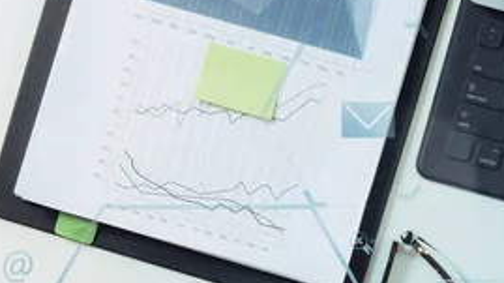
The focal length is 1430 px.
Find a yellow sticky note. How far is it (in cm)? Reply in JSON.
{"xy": [240, 81], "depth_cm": 88.6}
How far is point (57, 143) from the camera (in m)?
0.888
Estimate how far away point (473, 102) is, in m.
0.892
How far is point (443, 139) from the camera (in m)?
0.893
